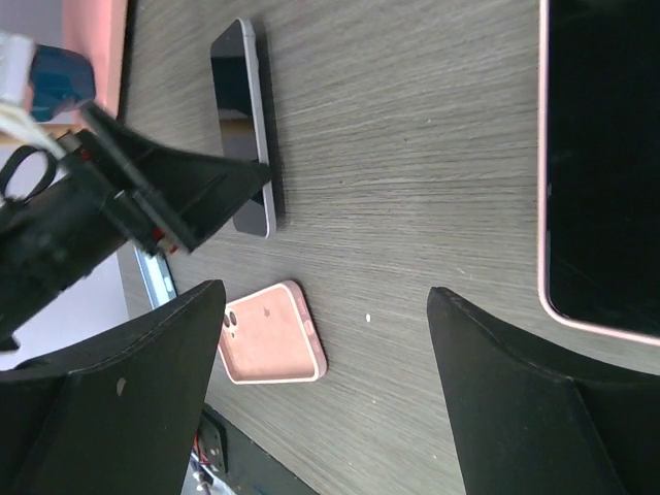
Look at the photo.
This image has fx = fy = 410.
Query: The phone at <269, 344> on the left side of the tool? Reply YES or NO.
Result: YES
Query: how far ahead of the gripper tips is the phone at <269, 344> along its axis
Measure in millimeters. Roughly is fine.
Result: 88 mm
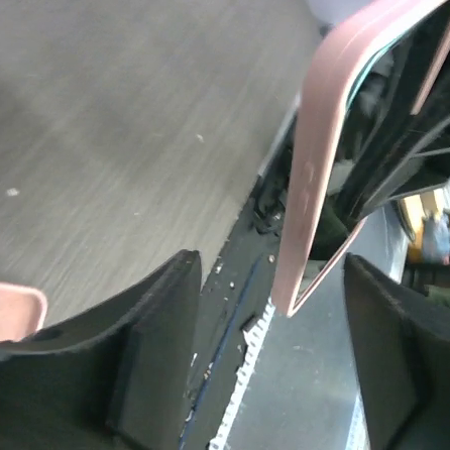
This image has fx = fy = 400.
Query: The pink phone case at <376, 26> on the left side of the tool? Reply YES or NO.
Result: NO
